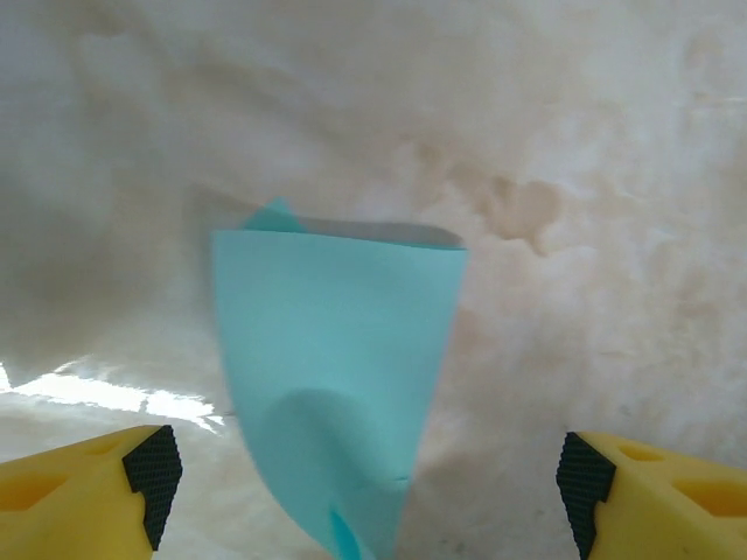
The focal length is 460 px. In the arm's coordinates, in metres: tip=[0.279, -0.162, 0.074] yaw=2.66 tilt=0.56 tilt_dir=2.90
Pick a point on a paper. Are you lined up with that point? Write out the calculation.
Paper: at (339, 373)
Going straight down, the gripper lands at: (269, 342)
Error right in the picture ≈ 0.024 m
Error up in the picture ≈ -0.017 m
Picture right, in the arm's axes = (cos(yaw), sin(yaw)) = (cos(2.66), sin(2.66)) = (-0.886, 0.463)
Picture up, in the arm's axes = (-sin(yaw), cos(yaw)) = (-0.463, -0.886)
Move = error right · picture right + error up · picture up = 0.024 · (-0.886, 0.463) + (-0.017) · (-0.463, -0.886) = (-0.013, 0.026) m
Goal = tip + move = (0.279, -0.162) + (-0.013, 0.026) = (0.266, -0.136) m
Distance to move = √((-0.013)² + 0.026²) = 0.029 m
Lined up (within 0.02 m)? 0.029 ≥ 0.02, so no
